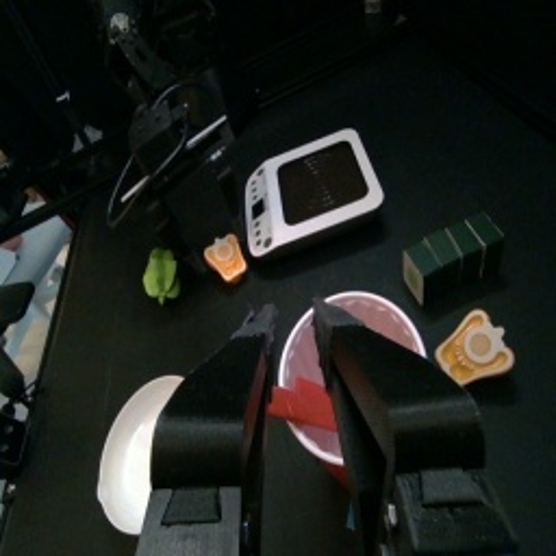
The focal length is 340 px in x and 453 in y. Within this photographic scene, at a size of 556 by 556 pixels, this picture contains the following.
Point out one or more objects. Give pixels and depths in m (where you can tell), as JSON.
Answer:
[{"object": "red cup", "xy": [372, 318]}, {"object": "stove", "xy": [320, 187]}, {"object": "dark green block", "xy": [457, 257], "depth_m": 0.342}]

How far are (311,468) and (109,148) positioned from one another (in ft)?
2.390

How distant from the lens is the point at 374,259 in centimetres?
42.1

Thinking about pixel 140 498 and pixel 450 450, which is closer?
pixel 450 450

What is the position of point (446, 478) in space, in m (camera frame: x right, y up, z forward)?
(0.034, -0.031, 0.070)

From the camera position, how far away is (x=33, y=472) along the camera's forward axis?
1.346 ft

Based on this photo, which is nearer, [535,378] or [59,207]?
[535,378]

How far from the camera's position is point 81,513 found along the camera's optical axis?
14.29 inches

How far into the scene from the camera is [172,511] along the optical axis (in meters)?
0.068

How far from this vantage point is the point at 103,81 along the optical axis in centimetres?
76.5

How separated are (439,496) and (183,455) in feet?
0.171

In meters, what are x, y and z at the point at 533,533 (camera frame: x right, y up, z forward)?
(0.183, -0.139, 0.245)

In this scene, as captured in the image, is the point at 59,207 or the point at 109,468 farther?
the point at 59,207

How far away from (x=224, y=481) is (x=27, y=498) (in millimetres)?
460

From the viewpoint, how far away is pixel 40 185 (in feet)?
2.580

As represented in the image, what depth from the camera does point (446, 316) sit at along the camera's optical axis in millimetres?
353

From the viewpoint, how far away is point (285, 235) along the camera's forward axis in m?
0.442

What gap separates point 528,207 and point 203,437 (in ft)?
1.496
